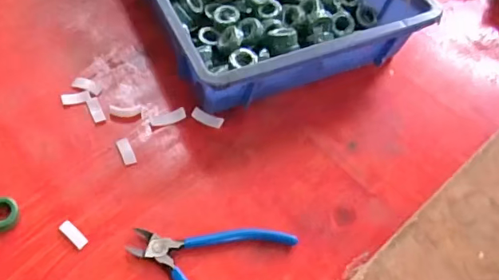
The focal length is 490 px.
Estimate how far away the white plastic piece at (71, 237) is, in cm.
45.6
